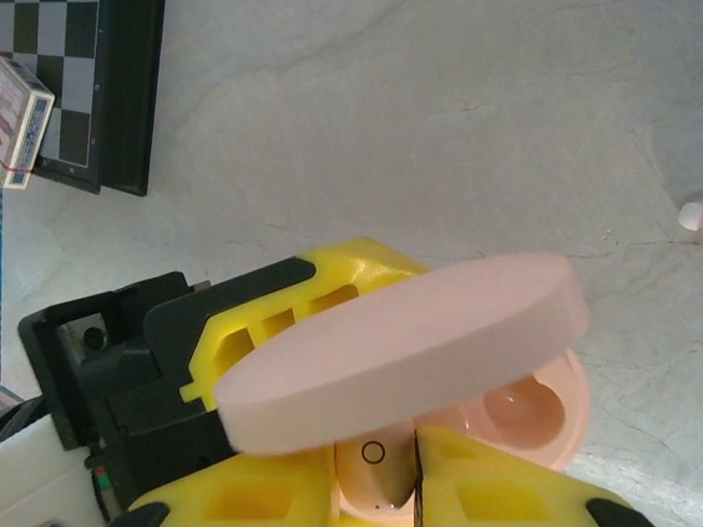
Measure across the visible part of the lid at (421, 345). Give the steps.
True size ≈ 5.4 cm
Endpoints: (221, 419), (580, 287)
Apparent size = √((580 - 221)² + (419 - 287)²) = 382 px
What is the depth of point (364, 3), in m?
0.290
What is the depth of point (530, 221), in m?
0.252
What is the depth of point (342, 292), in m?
0.105
